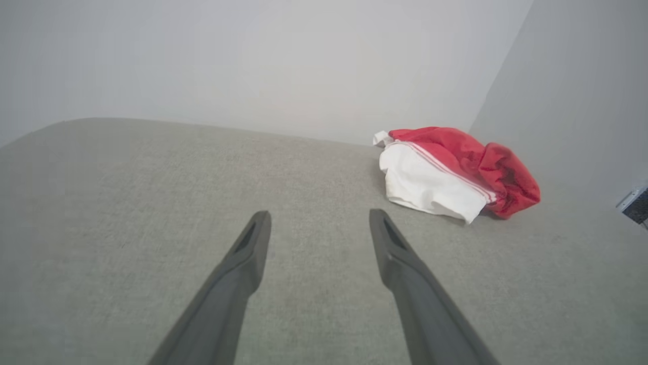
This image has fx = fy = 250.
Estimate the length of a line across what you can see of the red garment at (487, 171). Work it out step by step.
Physical span ≈ 16.8 cm
Endpoints: (429, 127), (533, 205)
Apparent span = sqrt((533 - 429)^2 + (205 - 127)^2) = 130 px
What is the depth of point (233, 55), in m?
0.53
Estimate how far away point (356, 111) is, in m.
0.64
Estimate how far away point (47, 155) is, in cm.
28.6
